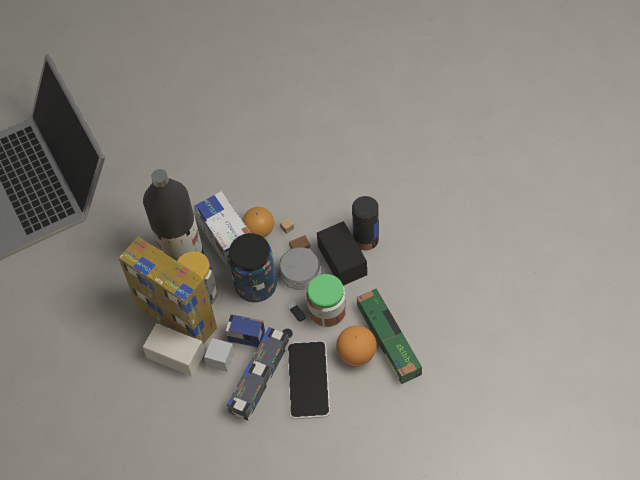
Ranking the block seen at (174, 349) and the spot at pixel (171, 87) by depth, the farther comes out as the spot at pixel (171, 87).
The box seen at (258, 374) is at a depth of 2.31 metres.
A straight line from the box seen at (258, 374) to the can seen at (365, 222) would be 0.37 metres long.
